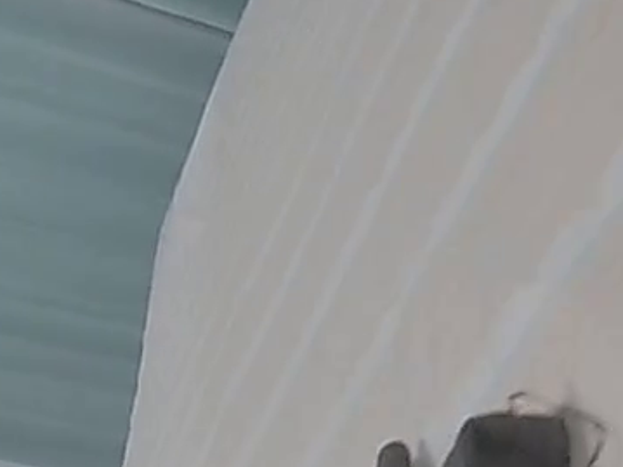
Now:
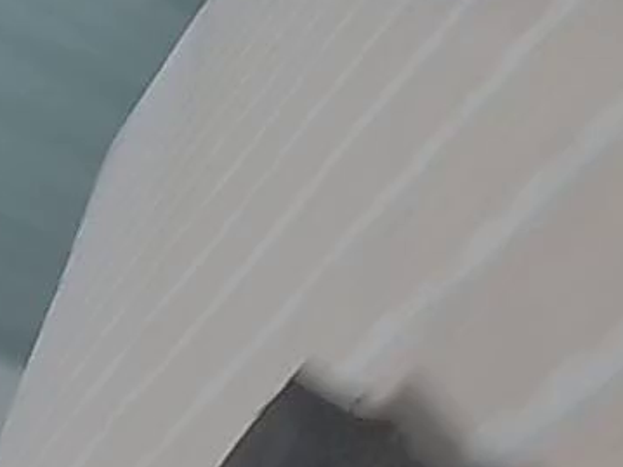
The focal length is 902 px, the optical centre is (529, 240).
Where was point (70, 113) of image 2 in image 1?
[117, 212]
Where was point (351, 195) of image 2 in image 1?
[433, 173]
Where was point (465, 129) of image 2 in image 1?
[564, 41]
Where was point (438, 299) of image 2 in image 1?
[587, 248]
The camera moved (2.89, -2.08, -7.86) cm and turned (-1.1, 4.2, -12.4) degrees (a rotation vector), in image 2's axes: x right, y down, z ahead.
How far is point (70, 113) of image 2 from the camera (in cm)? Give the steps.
Same point in image 1: (117, 212)
Lens distortion: too large to triangulate
Depth by eye ≈ 193.0 cm
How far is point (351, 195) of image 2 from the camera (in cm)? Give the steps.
Same point in image 1: (433, 173)
Lens distortion: small
With the camera's turn undone = (433, 173) rotated by (1.1, -4.2, 12.4) degrees = (385, 128)
Disparity in y = 128 - 195 = -67 px
Pixels from centre = 128 - 240 = -112 px
Depth = (focal length · move down - pixels from centre · move ahead) / disparity = (902 · (-2.08) - (-112) · (-7.86)) / (-67) = (-1876.16 - 880.32) / (-67) = -2756.48 / (-67) = 41.1 cm
